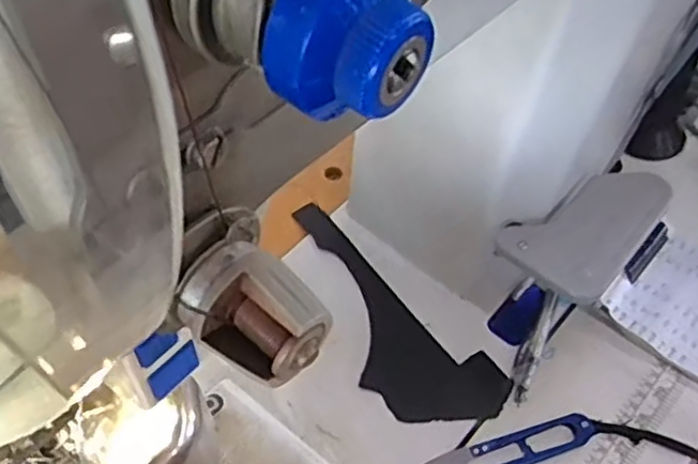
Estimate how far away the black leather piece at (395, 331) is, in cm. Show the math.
Edges: (293, 217), (505, 404)
True span: about 19.4 cm
Span in the image = sqrt((505 - 293)^2 + (404 - 217)^2) = 283 px
Focal length: about 710 px
Distance from the camera = focal length * true span / span in the image = 710 * 19.4 / 283 = 48.7 cm
